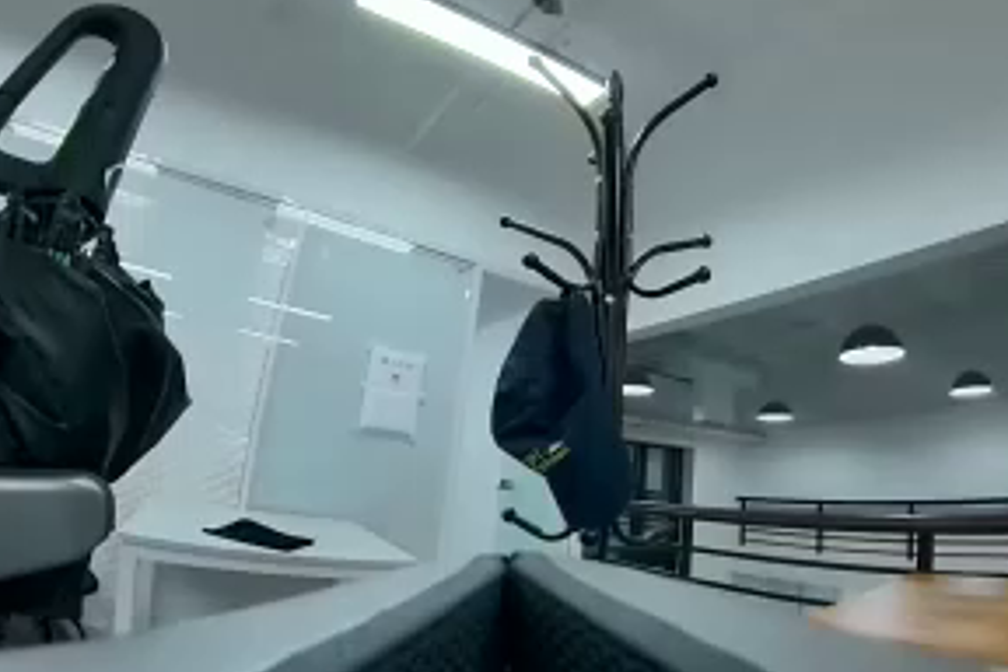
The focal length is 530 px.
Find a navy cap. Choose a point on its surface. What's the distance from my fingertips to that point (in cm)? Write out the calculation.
Where the fingertips would meet: at (472, 531), depth ≈ 10.7 cm
Navy cap: at (551, 400), depth ≈ 65.3 cm
Ahead = object depth − fingertip depth = 65.3 − 10.7 = 54.6 cm
Right of the fingertips ≈ 6.4 cm
Down from the fingertips ≈ 9.4 cm
Total distance = √(ahead² + right² + down²) = √(54.6² + 6.4² + 9.4²) = 55.8 cm
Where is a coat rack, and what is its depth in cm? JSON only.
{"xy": [614, 278], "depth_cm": 74.9}
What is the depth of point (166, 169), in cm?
278.2
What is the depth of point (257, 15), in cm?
307.2
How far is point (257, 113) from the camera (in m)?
3.116
